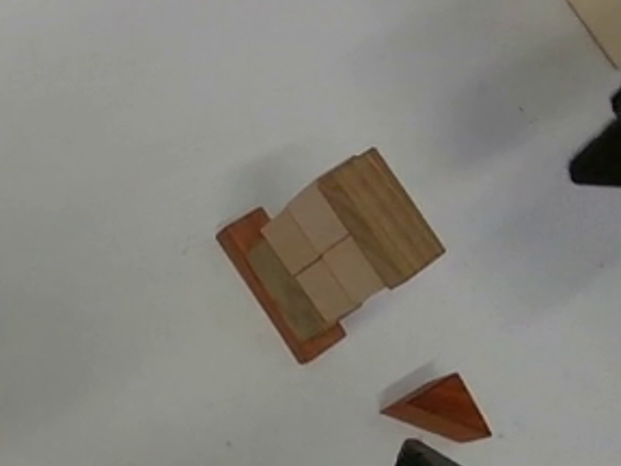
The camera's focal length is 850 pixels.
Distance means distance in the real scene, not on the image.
As the crow flies, the point at (x=421, y=279) to the point at (x=119, y=195) is 200 millimetres.
Given the point at (x=126, y=104) and the point at (x=48, y=374), the farther one from the lens is the point at (x=126, y=104).
Relative to the camera, the point at (x=421, y=279) sits at a depth of 551 millimetres.
